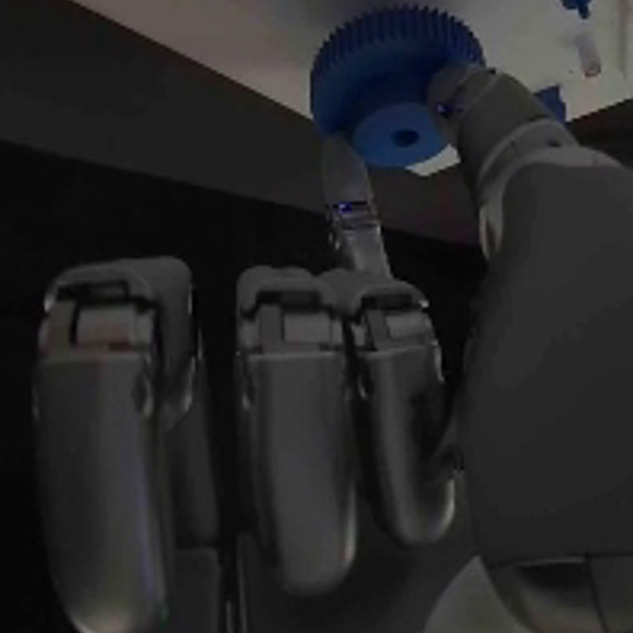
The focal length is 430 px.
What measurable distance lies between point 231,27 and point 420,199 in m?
0.304

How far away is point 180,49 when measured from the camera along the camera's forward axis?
0.502ft

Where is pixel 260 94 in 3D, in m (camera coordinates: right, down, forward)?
(-0.030, -0.082, 0.195)

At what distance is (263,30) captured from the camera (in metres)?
0.149

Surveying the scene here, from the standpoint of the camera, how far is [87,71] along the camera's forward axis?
0.159m

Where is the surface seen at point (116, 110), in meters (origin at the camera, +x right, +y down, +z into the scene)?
(-0.099, -0.072, 0.190)

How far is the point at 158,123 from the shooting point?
209 millimetres

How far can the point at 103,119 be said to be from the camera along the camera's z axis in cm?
19.7

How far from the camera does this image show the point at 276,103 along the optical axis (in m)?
0.204

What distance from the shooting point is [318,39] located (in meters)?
0.156

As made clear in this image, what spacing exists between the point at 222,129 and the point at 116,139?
2.30 inches

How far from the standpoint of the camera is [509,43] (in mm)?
163
